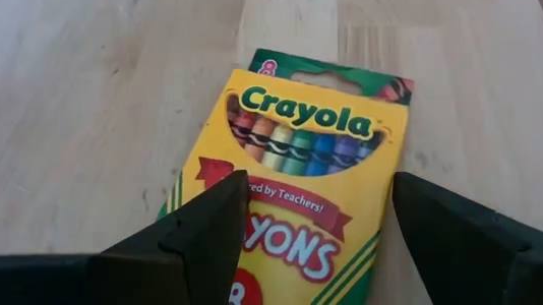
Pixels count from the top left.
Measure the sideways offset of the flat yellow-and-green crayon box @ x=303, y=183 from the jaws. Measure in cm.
left by 0.6 centimetres
